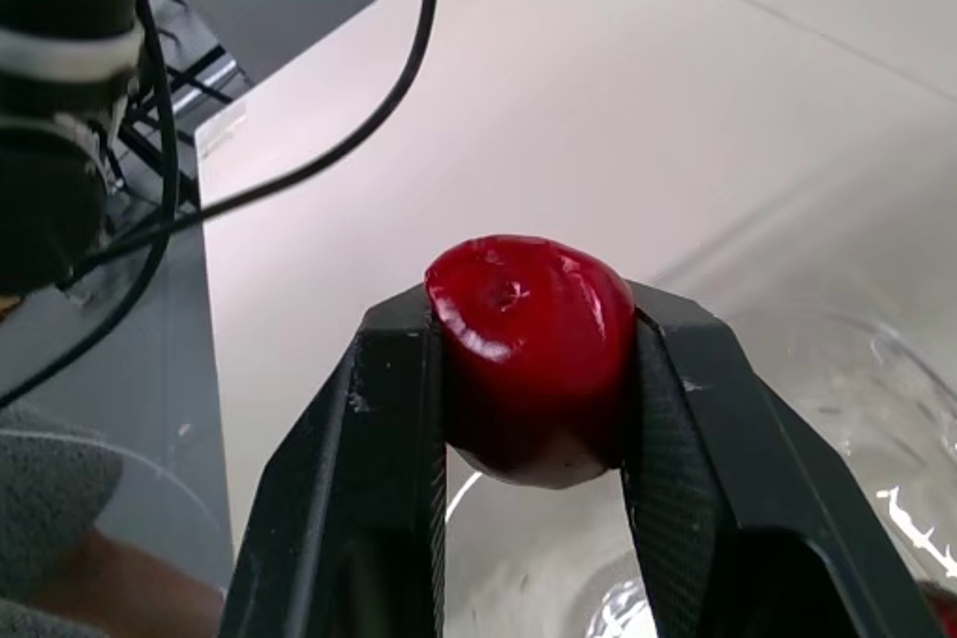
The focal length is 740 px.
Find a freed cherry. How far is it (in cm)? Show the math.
Pixel: (528, 359)
Edge pixels: (530, 237), (530, 485)
Span in the image = 485 - 237 = 248 px
True span ≈ 2.8 cm
Distance = focal length * true span / span in the image = 740 * 2.8 / 248 = 8.4 cm
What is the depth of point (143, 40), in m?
0.24
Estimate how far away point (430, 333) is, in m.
0.07
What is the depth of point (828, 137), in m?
0.32
